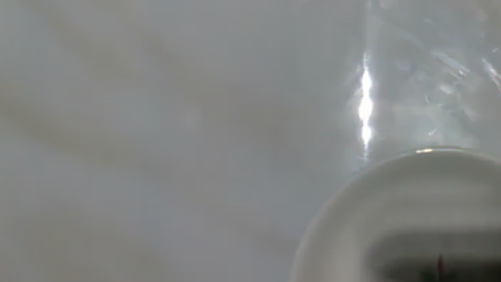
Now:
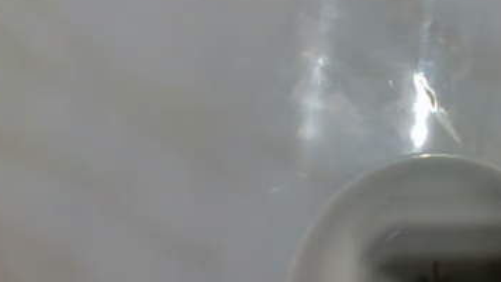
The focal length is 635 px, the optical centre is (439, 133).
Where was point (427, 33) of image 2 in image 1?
[490, 20]
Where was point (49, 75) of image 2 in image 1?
[124, 75]
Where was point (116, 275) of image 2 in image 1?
[197, 269]
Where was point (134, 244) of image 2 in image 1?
[214, 238]
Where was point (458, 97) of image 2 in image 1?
out of view
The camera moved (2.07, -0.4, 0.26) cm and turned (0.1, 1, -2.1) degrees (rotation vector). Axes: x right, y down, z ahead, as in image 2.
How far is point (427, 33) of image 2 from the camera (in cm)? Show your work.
Match in image 1: (490, 20)
Lens distortion: small
Corrected for the turn = (490, 20) rotated by (-0.1, -1, 2.1) degrees = (483, 23)
Shift in x = 483 - 427 = 56 px
Pixels from centre = 483 - 439 = 44 px
Depth = (focal length · move right - pixels from centre · move ahead) / shift = (635 · 2.07 - 44 · 0.26) / 56 = (1314.45 - 11.44) / 56 = 1303.01 / 56 = 23.3 cm
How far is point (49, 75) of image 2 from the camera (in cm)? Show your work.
Match in image 1: (124, 75)
Lens distortion: small
Corrected for the turn = (124, 75) rotated by (-0.1, -1, 2.1) degrees = (112, 64)
Shift in x = 112 - 49 = 63 px
Pixels from centre = 112 - 439 = -327 px
Depth = (focal length · move right - pixels from centre · move ahead) / shift = (635 · 2.07 - (-327) · 0.26) / 63 = (1314.45 - (-85.02)) / 63 = 1399.47 / 63 = 22.2 cm
